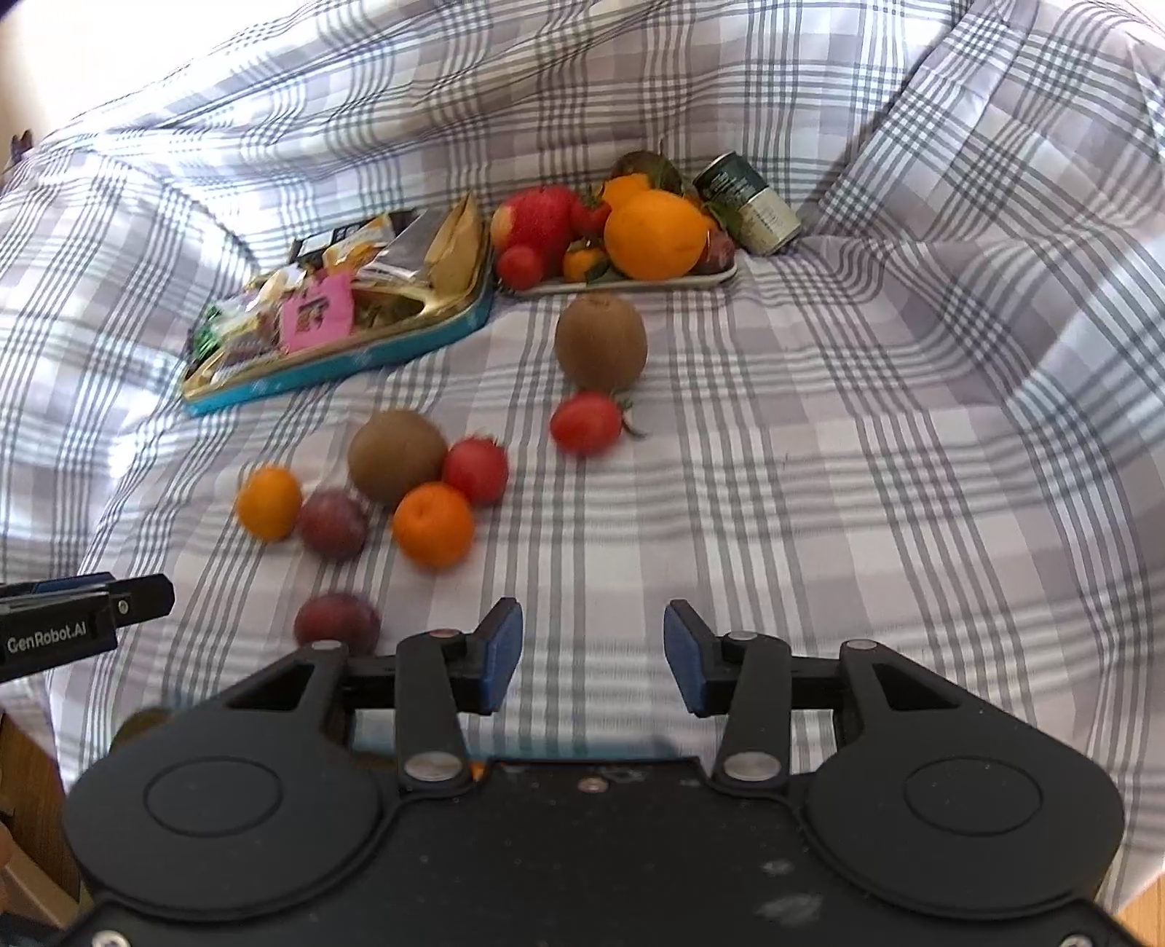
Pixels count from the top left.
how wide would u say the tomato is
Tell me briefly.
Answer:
Probably around 38 mm.
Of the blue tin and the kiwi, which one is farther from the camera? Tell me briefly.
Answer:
Probably the blue tin.
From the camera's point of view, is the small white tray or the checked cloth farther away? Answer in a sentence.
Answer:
The small white tray is further away.
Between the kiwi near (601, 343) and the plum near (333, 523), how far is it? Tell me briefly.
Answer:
Straight line: 173 mm.
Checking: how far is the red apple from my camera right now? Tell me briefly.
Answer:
375 mm or so.
